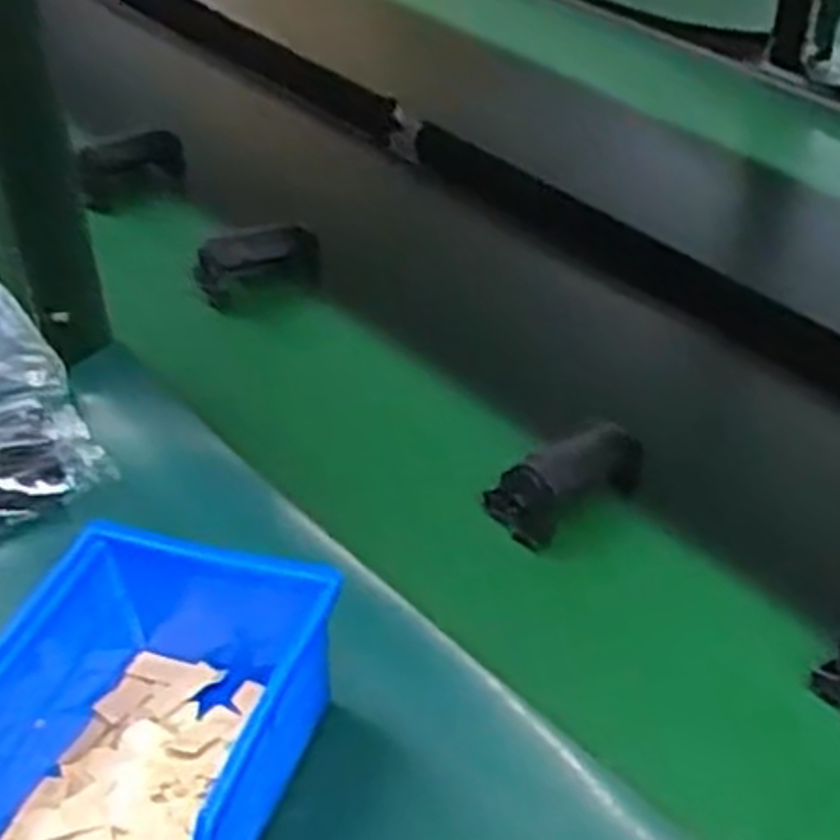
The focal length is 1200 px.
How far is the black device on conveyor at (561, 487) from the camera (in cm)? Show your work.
Edge pixels: (500, 525), (634, 437)
Real size ≈ 8.0 cm
Size in pixels = √((634 − 500)² + (525 − 437)²) = 160 px
Distance from the camera = focal length × real size / size in pixels = 1200 × 8.0 / 160 = 60.0 cm
